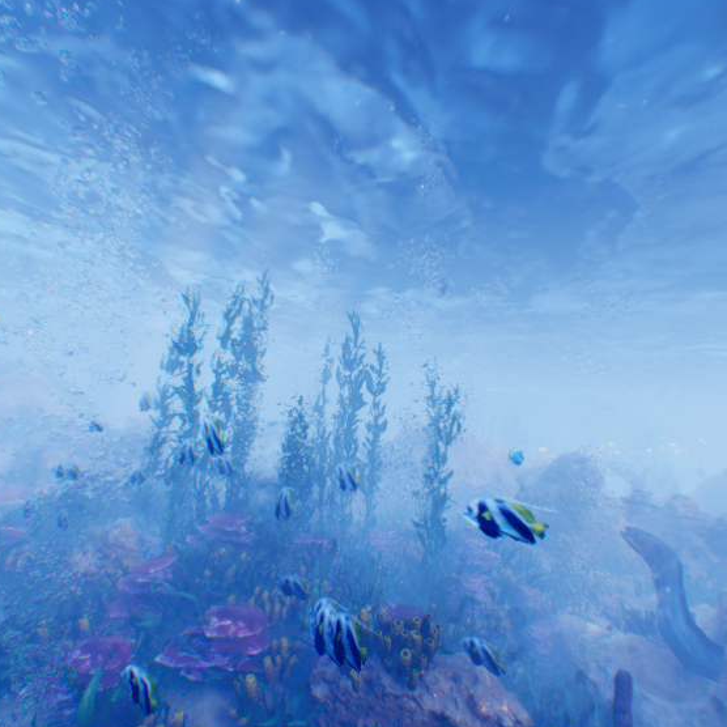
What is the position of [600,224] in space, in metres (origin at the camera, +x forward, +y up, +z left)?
(15.32, 4.94, -8.49)

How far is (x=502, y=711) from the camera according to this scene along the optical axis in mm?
5756

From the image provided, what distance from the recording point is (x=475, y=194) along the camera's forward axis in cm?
1438

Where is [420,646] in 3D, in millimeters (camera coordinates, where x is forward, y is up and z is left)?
(5831, -4090, -818)

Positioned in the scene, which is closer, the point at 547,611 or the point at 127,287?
the point at 547,611

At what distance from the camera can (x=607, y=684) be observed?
7690 mm

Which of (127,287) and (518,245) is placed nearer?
(518,245)

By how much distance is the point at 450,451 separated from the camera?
26.1m

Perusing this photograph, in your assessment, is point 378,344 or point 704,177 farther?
point 378,344

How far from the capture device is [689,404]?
5785 cm

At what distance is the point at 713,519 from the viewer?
45.7 feet

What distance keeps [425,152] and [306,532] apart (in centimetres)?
1128

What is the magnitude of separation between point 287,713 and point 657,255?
1955cm

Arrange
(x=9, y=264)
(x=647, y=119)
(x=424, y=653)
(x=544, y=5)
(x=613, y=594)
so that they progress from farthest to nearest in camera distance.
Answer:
1. (x=9, y=264)
2. (x=613, y=594)
3. (x=647, y=119)
4. (x=544, y=5)
5. (x=424, y=653)

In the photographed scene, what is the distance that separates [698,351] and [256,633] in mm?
35530

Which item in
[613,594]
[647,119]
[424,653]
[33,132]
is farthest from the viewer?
[33,132]

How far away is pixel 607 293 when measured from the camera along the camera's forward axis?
2166 centimetres

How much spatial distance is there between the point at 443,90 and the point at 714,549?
16617mm

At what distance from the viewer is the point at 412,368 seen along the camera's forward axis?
53954 millimetres

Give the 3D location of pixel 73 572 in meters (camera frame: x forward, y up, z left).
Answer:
(9.32, -4.80, 6.65)

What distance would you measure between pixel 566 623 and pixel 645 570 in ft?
17.4

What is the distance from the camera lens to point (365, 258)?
2075 cm

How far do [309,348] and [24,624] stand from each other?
4142 centimetres
